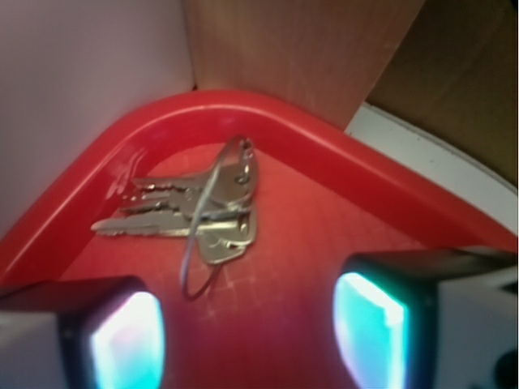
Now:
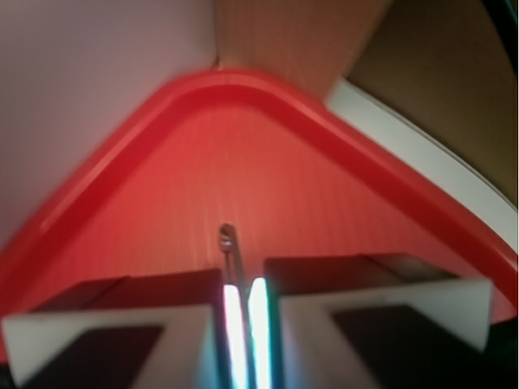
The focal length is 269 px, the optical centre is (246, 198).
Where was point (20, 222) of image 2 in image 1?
out of view
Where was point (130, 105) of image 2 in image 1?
[31, 181]
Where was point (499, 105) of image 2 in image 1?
out of view
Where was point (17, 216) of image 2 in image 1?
out of view
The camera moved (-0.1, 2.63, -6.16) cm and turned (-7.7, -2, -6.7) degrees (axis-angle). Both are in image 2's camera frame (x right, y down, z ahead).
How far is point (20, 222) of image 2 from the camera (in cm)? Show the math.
Same point in image 1: out of view, so can't triangulate
Depth ≈ 13.0 cm
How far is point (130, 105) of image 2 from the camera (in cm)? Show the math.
Same point in image 1: (31, 181)
Lens distortion: too large to triangulate
Depth ≈ 14.4 cm
